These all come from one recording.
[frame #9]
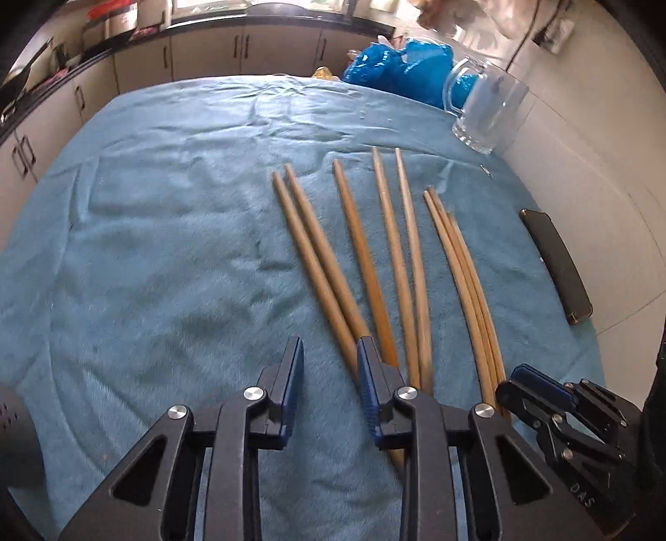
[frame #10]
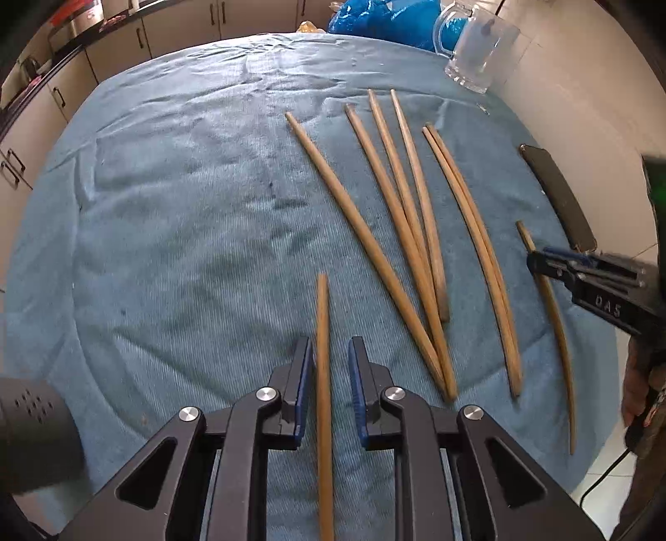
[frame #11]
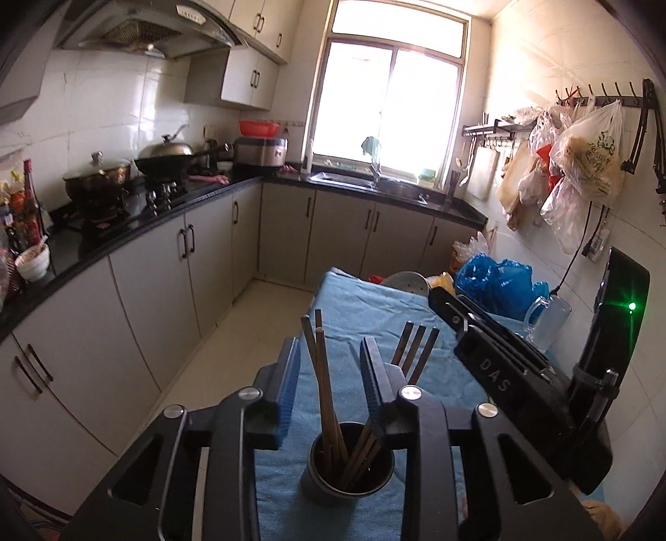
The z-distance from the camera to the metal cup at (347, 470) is 21.1 centimetres.
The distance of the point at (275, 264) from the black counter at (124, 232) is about 124.7 centimetres.
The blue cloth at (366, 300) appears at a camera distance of 60.5 centimetres.
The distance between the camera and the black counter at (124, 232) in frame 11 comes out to 58.5 centimetres.
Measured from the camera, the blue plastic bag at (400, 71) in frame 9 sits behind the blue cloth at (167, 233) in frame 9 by 31.7 centimetres.
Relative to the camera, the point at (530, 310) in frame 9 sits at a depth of 18.4 centimetres.
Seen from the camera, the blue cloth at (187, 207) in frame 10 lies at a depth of 14.5 centimetres.
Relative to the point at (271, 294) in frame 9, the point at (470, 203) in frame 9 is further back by 9.4 centimetres.
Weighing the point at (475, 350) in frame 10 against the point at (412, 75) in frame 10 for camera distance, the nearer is the point at (475, 350) in frame 10.
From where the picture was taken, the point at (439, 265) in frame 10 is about 15.1 centimetres away.
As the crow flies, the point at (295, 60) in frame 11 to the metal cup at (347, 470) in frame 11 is 235.9 centimetres.
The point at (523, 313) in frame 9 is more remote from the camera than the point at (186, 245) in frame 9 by 3.7 centimetres.
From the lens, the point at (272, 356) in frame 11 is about 127.5 centimetres away.
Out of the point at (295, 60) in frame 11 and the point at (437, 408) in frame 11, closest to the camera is the point at (437, 408) in frame 11.
